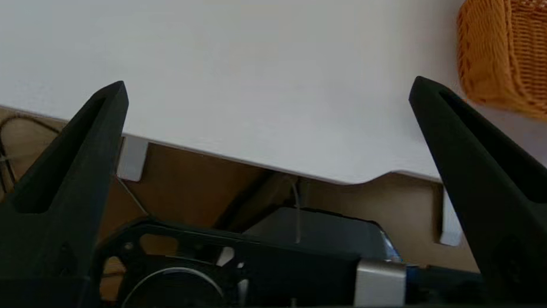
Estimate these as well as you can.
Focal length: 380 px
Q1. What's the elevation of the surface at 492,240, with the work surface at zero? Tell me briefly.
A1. It's 26.7 cm up.

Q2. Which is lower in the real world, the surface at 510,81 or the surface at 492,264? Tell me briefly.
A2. It's the surface at 510,81.

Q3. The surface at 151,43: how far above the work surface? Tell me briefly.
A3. It's 0.0 cm up.

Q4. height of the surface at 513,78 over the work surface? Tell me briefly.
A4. Its height is 8.7 cm.

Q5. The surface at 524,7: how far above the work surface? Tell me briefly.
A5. Its height is 2.0 cm.

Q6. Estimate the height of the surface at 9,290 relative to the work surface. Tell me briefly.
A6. Its height is 27.1 cm.

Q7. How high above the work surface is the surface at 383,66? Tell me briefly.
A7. Its height is 0.0 cm.

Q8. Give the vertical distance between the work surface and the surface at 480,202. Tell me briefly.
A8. Its height is 26.5 cm.

